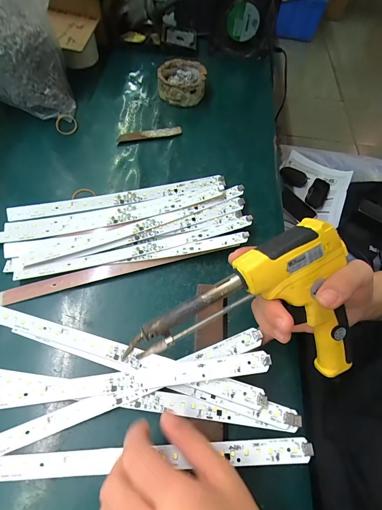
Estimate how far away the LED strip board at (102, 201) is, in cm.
37.6
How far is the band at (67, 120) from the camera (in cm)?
43.9
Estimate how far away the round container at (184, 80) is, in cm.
48.8
